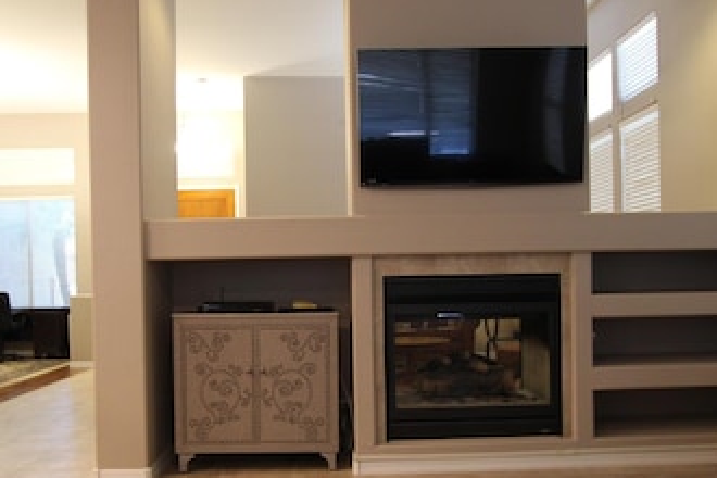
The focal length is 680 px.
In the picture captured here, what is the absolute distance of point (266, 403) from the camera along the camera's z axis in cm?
352

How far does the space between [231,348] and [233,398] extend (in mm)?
262

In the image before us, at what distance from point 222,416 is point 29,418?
7.95 ft

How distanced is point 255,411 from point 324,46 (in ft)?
13.8

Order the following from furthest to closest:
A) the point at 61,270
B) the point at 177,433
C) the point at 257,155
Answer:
the point at 61,270 → the point at 257,155 → the point at 177,433

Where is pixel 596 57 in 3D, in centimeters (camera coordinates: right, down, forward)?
(214, -162, 633)

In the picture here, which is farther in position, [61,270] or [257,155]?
[61,270]

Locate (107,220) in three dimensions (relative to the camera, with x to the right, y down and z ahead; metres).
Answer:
(-1.25, -0.09, 3.40)

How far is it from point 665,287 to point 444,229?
1.54 metres

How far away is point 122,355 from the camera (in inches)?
132

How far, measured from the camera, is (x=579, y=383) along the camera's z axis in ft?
11.6

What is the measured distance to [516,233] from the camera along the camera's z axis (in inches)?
138

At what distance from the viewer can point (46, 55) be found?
6678 mm

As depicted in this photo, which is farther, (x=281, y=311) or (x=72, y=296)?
(x=72, y=296)

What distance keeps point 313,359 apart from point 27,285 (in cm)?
718

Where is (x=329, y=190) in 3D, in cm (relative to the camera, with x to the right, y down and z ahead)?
(-33, -52, 754)

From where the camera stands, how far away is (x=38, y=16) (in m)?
5.57

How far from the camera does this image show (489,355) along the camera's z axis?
3.61 metres

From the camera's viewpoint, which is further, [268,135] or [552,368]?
[268,135]

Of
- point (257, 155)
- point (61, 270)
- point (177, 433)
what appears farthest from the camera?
point (61, 270)

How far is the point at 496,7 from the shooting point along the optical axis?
373 centimetres

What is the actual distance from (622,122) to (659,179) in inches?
34.8

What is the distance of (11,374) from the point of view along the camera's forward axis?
7274mm
